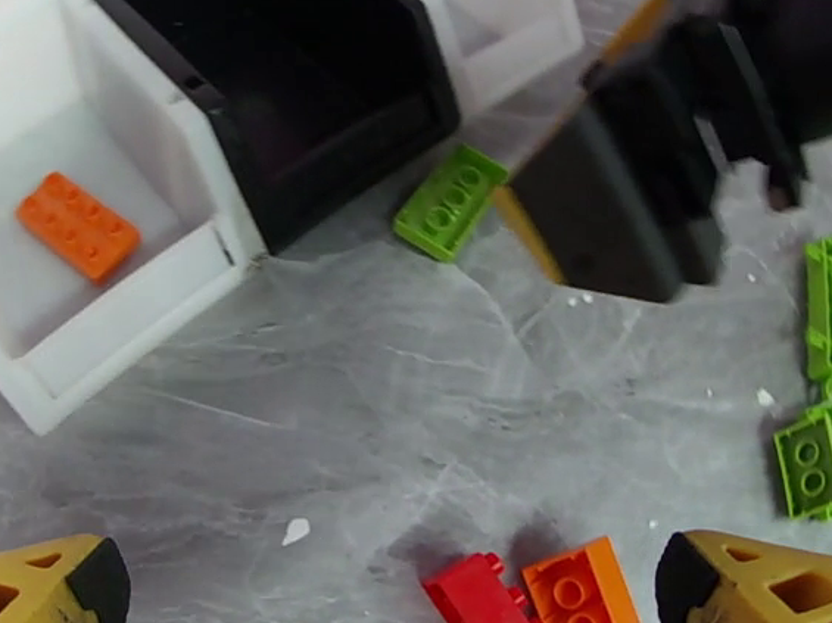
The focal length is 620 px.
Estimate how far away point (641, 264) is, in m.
0.15
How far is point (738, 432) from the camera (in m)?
0.27
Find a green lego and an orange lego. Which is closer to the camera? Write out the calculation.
Green lego: at (441, 215), depth ≈ 29.6 cm
Orange lego: at (59, 212), depth ≈ 25.9 cm
Compare the depths: 25.9 < 29.6
Closer: orange lego
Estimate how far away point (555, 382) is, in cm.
27.3
